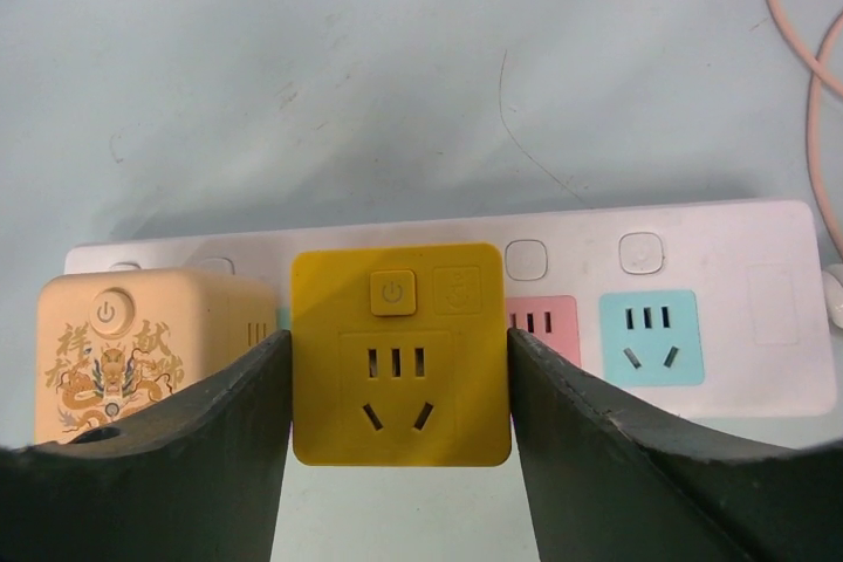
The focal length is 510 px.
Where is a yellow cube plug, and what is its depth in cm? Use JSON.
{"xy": [401, 385], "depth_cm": 13.0}
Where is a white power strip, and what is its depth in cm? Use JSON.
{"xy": [645, 266], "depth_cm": 18.4}
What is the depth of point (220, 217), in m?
0.242
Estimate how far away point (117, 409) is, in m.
0.143
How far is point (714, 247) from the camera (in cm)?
18.1
